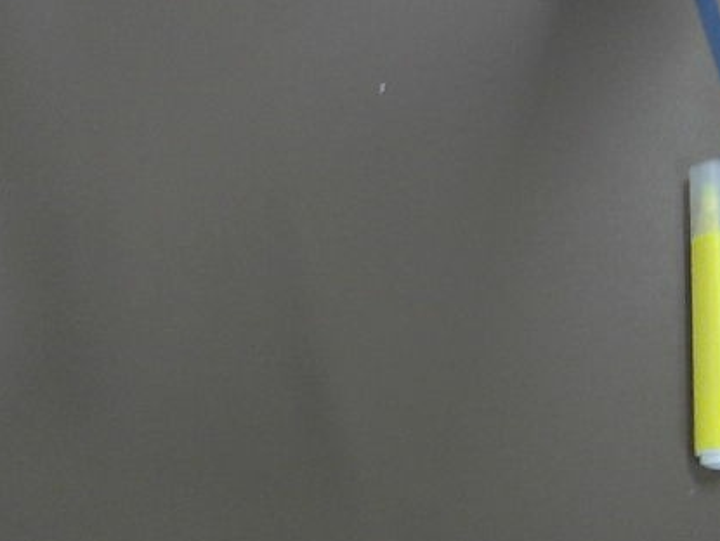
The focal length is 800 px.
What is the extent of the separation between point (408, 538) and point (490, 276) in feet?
0.40

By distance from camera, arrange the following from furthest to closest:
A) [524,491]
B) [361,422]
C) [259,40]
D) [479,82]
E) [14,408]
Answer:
[259,40]
[479,82]
[14,408]
[361,422]
[524,491]

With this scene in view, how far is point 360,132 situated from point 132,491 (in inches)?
7.86

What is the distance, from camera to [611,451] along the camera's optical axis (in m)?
0.33

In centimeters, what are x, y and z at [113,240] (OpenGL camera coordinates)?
(-12.0, 1.4, -40.4)

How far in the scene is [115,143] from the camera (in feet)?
1.39

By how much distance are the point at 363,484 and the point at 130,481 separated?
0.10m

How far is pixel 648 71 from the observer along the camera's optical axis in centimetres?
39.4

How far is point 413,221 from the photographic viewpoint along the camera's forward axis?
384 millimetres

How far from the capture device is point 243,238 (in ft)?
1.29

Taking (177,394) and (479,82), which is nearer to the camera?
(177,394)

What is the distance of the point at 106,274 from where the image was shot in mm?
397

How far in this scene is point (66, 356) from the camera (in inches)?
15.14

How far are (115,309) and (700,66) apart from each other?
30.6cm

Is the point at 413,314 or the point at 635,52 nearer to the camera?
the point at 413,314

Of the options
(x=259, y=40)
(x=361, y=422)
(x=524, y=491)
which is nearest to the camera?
(x=524, y=491)

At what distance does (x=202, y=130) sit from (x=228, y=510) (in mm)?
190

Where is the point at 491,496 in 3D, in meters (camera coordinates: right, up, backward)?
(0.055, -0.095, -0.332)

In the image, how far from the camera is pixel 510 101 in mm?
399

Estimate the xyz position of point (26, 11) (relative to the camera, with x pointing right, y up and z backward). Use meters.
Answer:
(-0.181, 0.141, -0.461)

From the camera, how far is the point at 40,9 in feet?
1.51

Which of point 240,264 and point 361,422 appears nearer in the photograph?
point 361,422

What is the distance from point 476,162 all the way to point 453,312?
7.7 cm
